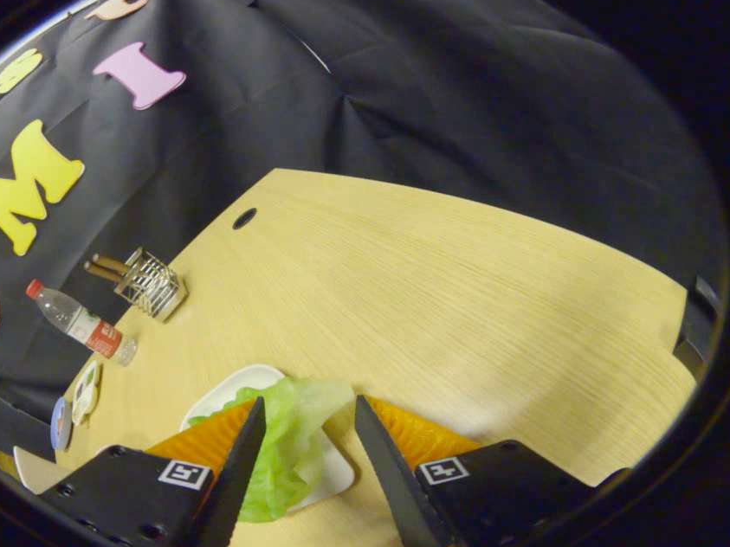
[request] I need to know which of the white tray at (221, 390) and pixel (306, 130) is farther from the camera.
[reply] pixel (306, 130)
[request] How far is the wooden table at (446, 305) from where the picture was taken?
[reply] 7.4 inches
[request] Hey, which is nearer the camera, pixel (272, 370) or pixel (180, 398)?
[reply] pixel (272, 370)
